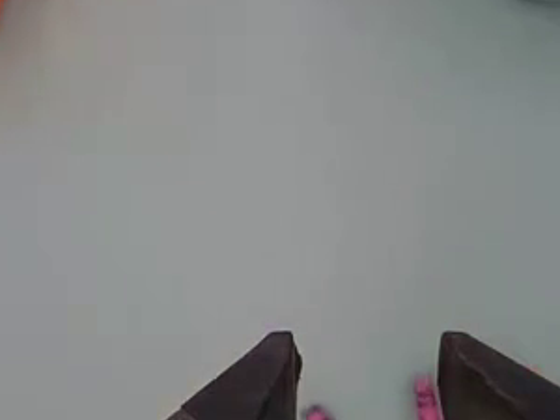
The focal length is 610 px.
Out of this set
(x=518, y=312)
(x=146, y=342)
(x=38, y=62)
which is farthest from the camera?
(x=38, y=62)

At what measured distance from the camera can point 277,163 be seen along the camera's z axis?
0.28 m

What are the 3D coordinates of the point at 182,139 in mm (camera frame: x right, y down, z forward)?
(-46, -33, 291)

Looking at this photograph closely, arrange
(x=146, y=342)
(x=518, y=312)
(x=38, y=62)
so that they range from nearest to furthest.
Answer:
(x=518, y=312) → (x=146, y=342) → (x=38, y=62)

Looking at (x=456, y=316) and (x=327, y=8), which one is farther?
(x=327, y=8)

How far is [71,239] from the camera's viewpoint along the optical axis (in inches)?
11.52

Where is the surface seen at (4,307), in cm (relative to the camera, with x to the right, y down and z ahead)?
(-13.2, 4.7, 29.3)

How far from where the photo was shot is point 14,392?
28.3 cm

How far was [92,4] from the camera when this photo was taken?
1.041 ft

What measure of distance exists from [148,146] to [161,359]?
0.329 feet

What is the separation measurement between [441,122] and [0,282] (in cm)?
22.1

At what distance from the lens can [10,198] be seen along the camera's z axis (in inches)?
11.99

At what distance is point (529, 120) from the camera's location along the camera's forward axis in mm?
258

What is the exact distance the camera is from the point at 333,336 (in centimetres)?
25.7

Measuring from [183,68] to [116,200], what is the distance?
7.1 centimetres

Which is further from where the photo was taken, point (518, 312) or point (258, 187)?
point (258, 187)

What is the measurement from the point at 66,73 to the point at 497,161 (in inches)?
8.35

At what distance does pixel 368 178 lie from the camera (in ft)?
0.88

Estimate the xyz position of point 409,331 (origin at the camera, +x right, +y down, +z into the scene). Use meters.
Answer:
(0.055, 0.051, 0.250)

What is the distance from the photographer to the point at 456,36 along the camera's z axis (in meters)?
0.27

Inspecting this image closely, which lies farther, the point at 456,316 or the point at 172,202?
the point at 172,202

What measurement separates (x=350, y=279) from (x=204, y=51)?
0.13 meters
